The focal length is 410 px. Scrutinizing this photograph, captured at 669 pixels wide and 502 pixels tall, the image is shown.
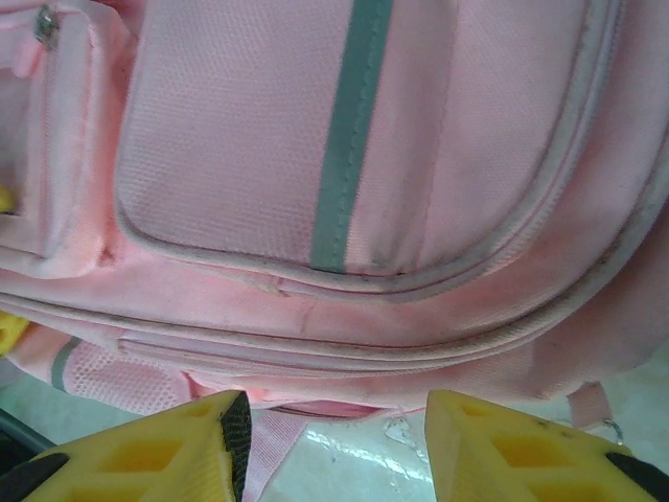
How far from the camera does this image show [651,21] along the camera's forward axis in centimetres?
10.0

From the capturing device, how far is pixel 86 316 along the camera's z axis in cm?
17.0

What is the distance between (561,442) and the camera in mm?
67

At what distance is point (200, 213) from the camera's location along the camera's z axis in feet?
0.420

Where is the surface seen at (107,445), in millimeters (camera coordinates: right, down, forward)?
(-37, 31, 67)

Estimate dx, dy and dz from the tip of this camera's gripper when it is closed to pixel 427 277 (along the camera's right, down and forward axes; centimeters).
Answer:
(2.2, -3.0, 0.6)

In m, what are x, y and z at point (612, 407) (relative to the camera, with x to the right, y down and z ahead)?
(0.110, 0.060, 0.162)

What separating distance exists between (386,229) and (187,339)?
9.2 centimetres

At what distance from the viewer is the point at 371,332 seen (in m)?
0.133

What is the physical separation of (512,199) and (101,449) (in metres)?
0.096

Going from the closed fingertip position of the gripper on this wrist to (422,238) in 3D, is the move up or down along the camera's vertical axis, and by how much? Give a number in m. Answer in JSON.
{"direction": "up", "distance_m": 0.039}

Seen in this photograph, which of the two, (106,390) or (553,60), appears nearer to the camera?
(553,60)

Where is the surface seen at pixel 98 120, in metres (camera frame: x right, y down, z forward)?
(-0.088, -0.050, 0.152)

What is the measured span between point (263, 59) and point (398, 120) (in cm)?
5.4

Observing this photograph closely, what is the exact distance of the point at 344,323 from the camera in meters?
0.135

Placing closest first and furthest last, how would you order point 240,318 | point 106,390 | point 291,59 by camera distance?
point 291,59 < point 240,318 < point 106,390

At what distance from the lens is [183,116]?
139 mm

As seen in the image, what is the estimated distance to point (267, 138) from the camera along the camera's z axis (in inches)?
4.86

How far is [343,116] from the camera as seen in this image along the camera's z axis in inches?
4.32

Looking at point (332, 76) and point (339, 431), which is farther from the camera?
point (339, 431)

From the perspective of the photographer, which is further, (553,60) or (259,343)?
(259,343)

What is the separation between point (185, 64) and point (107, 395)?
169 millimetres

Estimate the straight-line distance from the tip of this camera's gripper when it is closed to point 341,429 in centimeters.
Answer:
13.5

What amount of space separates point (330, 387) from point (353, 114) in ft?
0.319

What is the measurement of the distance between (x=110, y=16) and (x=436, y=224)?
15.1 centimetres

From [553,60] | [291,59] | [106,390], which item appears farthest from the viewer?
[106,390]

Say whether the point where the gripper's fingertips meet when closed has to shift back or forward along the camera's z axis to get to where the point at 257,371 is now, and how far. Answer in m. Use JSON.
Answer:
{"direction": "forward", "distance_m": 0.052}
